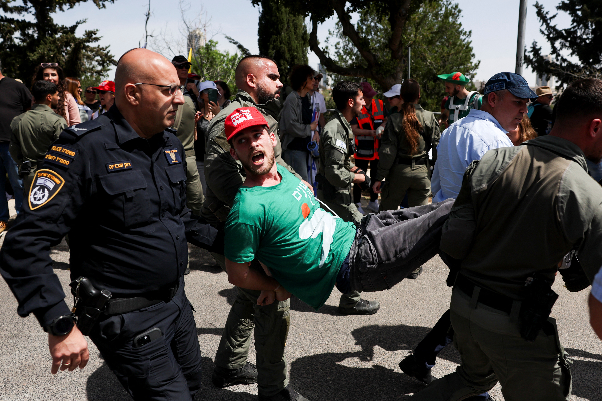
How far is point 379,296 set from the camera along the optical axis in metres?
4.73

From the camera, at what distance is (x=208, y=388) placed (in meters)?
3.14

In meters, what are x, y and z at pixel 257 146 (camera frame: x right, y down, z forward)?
(-0.23, -0.28, 2.33)

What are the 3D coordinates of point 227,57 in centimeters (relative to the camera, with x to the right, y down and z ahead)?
(-351, -684, 2123)

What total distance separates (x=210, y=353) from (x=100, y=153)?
2.24 meters

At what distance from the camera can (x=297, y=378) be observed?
10.6 ft

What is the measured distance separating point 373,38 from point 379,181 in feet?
71.2

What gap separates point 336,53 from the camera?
89.3 ft

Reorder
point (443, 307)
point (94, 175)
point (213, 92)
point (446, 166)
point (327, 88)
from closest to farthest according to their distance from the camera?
point (94, 175) → point (446, 166) → point (443, 307) → point (213, 92) → point (327, 88)

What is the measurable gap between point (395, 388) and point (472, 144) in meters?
1.76

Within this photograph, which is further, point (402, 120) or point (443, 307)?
point (402, 120)

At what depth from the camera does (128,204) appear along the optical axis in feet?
6.19

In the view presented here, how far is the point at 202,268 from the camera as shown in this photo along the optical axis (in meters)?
5.57

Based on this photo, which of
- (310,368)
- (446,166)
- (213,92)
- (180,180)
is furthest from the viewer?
(213,92)

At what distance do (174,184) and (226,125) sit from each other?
451 millimetres

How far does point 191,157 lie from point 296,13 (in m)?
7.06

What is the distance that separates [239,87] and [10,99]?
15.3ft

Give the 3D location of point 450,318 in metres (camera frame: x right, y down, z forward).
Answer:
(0.73, 0.57, 2.16)

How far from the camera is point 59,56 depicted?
2344 centimetres

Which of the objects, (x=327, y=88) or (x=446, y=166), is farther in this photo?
(x=327, y=88)

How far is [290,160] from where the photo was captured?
5.99 m

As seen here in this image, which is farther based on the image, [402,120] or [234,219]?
[402,120]

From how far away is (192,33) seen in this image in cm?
2042
